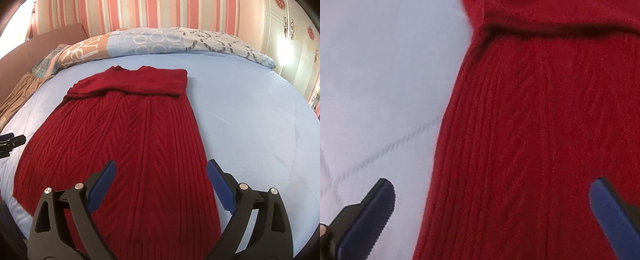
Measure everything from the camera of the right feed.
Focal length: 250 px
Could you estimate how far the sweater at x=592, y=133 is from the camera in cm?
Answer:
19.8 cm
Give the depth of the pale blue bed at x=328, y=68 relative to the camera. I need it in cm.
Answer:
28.6 cm
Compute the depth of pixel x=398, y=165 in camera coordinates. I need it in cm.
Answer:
20.3 cm
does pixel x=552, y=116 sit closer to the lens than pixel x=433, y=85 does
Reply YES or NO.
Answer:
YES
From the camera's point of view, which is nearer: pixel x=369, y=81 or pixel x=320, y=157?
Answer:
pixel x=320, y=157
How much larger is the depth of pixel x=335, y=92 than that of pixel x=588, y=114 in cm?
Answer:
4.7 cm
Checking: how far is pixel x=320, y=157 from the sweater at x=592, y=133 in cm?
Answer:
25.1 cm
